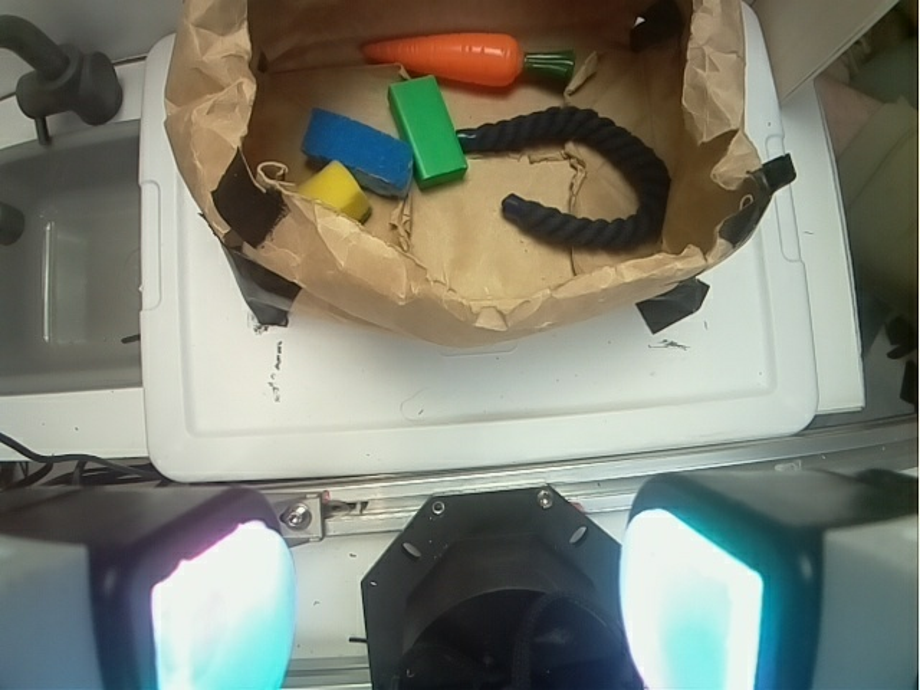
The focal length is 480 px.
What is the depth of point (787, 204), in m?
0.292
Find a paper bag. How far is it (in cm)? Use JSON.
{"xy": [431, 295], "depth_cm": 17.8}
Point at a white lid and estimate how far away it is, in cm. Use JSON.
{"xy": [475, 388], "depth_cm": 28.6}
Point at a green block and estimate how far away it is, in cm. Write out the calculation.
Position in the image: (427, 130)
Edge pixels: (408, 79), (445, 183)
Size in pixels = sqrt((445 - 408)^2 + (183 - 79)^2) = 110 px
Actual size ≈ 6.7 cm
Distance from the camera = focal length * actual size / size in pixels = 480 * 6.7 / 110 = 29.2 cm
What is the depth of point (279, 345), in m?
0.290
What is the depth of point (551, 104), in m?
0.298
